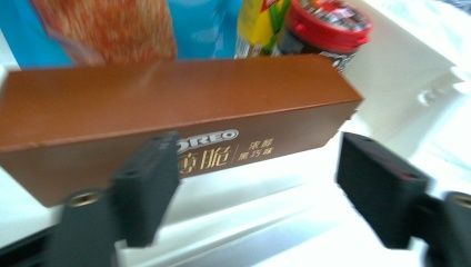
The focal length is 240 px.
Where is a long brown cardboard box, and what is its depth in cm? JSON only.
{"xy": [167, 111], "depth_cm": 9.5}
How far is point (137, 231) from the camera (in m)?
0.069
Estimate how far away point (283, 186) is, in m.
0.165
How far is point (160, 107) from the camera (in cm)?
9.6
